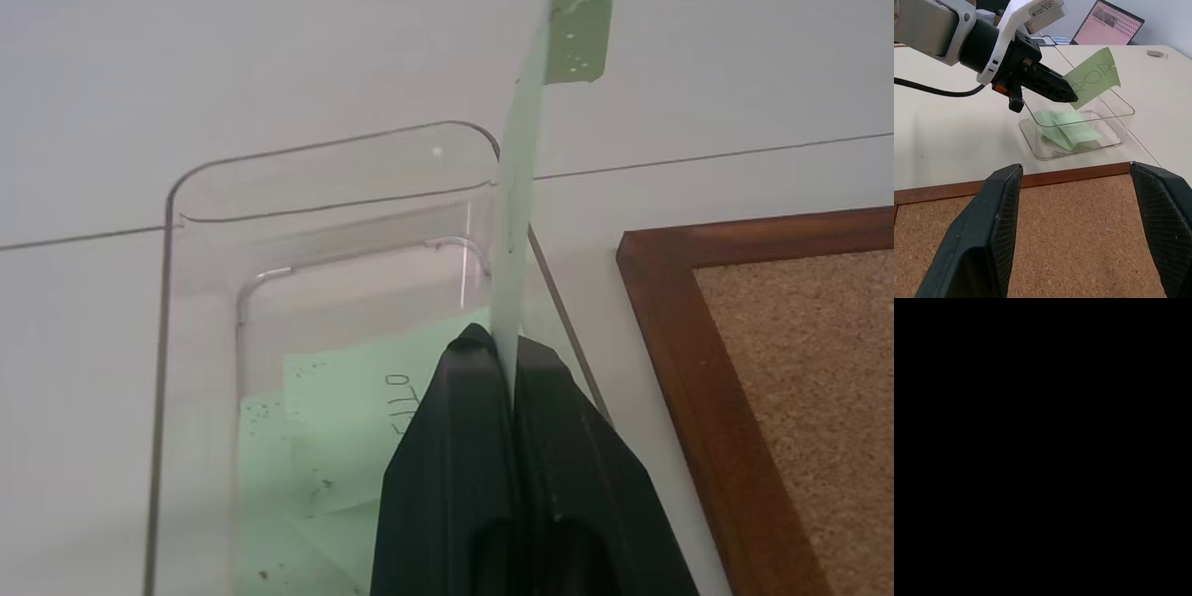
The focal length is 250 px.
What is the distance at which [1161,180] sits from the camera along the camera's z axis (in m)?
0.074

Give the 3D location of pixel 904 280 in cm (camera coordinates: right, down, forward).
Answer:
(-10.5, 10.0, 18.8)

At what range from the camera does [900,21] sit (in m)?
0.202

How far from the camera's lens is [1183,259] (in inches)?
2.40

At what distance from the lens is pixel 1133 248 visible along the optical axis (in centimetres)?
22.6

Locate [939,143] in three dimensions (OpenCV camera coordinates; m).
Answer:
(-0.136, -0.008, 0.327)

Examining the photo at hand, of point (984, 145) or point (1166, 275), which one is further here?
point (984, 145)

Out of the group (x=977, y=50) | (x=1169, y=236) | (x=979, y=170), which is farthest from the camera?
(x=979, y=170)

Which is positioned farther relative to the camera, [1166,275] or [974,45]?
[974,45]

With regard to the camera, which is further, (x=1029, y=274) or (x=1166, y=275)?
(x=1029, y=274)

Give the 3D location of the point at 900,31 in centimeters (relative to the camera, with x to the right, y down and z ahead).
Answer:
(-12.0, -9.8, 20.7)

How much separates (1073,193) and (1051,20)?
0.597 ft

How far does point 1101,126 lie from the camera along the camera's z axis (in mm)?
370

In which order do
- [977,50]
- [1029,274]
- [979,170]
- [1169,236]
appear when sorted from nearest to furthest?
[1169,236] < [1029,274] < [977,50] < [979,170]

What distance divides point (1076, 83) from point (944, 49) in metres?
0.145

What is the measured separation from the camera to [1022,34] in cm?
24.2

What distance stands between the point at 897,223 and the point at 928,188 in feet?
0.146

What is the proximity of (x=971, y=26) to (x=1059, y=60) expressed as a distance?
40.8cm

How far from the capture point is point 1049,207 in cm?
25.4

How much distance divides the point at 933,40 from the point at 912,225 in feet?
0.547

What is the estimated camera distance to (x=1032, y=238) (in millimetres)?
225

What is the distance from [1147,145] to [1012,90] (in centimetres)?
23.1

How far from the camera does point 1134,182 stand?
0.098m
